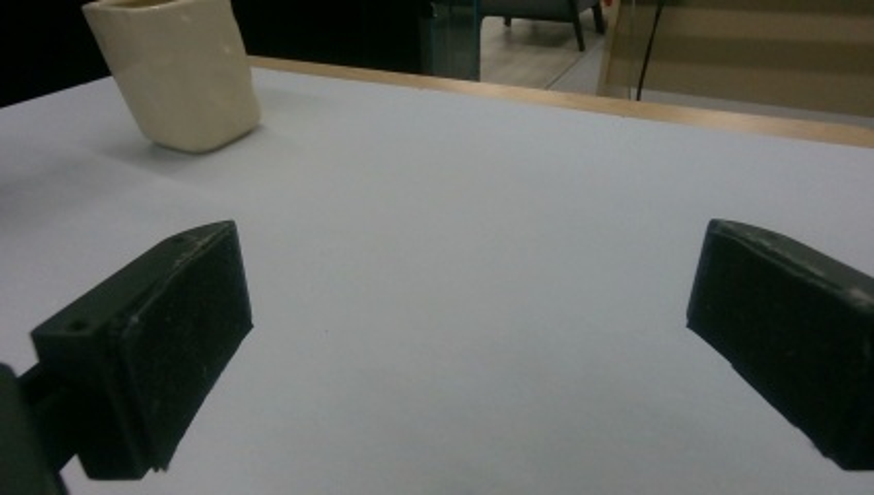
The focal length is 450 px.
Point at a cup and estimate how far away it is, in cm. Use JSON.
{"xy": [167, 40], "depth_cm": 31.0}
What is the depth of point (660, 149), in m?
0.334
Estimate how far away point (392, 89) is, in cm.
47.5
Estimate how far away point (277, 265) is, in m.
0.249
